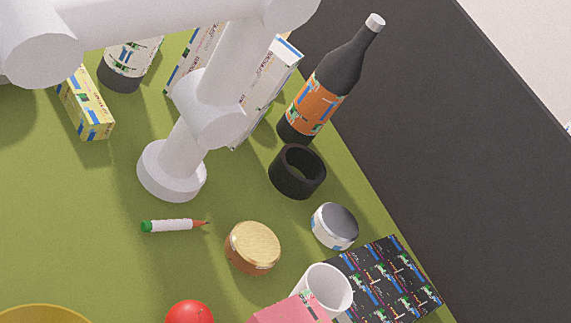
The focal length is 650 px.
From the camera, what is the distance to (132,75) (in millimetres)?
1105

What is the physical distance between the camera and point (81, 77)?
3.440ft

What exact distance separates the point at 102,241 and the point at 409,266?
538mm

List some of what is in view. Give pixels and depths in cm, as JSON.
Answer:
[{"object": "book", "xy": [382, 291], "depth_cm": 108.5}, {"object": "bottle", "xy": [327, 86], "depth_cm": 117.4}, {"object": "can", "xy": [252, 248], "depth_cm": 99.6}]

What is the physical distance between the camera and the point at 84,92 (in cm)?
102.8

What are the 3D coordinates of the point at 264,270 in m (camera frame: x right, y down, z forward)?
(-0.032, 0.167, 1.001)

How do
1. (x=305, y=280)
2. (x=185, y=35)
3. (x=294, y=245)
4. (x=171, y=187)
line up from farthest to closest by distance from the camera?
(x=185, y=35), (x=294, y=245), (x=171, y=187), (x=305, y=280)

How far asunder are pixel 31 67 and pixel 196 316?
0.36 metres

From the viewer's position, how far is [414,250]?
4.225ft

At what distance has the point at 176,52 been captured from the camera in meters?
1.28

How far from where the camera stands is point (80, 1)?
699mm

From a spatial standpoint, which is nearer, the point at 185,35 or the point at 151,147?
the point at 151,147

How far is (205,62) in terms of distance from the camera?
1.11 meters

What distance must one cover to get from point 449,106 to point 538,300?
37.5cm

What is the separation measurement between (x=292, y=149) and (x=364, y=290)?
11.46 inches

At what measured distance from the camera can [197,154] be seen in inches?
38.66

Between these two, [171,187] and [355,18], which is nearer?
[171,187]

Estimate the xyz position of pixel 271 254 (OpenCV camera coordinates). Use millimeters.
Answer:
(-21, 142, 1008)
